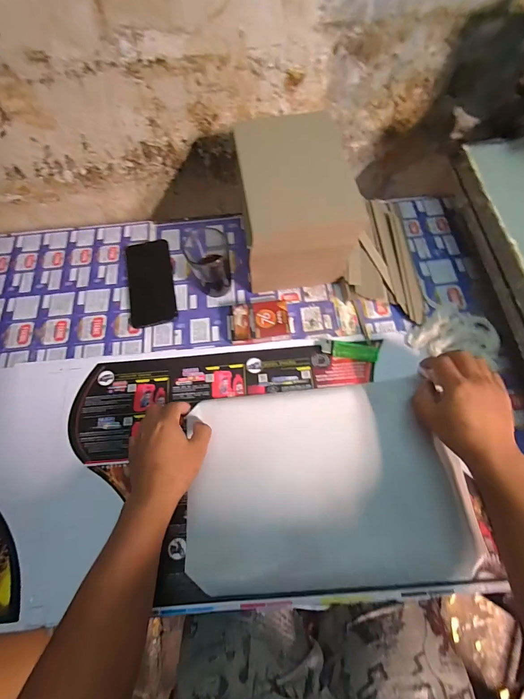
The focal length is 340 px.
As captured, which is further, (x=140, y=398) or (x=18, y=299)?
(x=18, y=299)

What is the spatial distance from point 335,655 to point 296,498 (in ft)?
0.63

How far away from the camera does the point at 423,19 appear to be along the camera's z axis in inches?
19.14

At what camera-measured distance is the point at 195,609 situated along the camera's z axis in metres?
0.39

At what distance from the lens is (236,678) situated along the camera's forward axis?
388 mm

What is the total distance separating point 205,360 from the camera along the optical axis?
0.51 meters

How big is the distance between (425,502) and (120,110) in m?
0.72

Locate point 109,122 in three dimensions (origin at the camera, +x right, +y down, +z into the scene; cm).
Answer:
(-25.0, -37.1, 55.8)

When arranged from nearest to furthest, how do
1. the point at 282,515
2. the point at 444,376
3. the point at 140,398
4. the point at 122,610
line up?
the point at 122,610 → the point at 444,376 → the point at 282,515 → the point at 140,398

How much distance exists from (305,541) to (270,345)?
26.5 centimetres

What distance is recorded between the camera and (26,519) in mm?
433

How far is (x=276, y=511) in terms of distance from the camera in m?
0.44

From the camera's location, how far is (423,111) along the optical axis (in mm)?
600

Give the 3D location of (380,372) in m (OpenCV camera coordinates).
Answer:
(0.171, 0.033, 0.492)

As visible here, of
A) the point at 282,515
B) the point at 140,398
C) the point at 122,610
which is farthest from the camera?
the point at 140,398

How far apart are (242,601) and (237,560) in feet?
0.14

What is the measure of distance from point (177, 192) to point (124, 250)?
0.18 metres

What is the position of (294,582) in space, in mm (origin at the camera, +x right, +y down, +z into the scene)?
(39, 279, 408)

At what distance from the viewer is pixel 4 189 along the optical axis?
638 millimetres

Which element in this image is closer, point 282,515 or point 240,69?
point 282,515

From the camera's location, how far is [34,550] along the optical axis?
0.42 m

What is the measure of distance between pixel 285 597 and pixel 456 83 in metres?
0.81

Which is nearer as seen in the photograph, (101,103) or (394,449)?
(394,449)
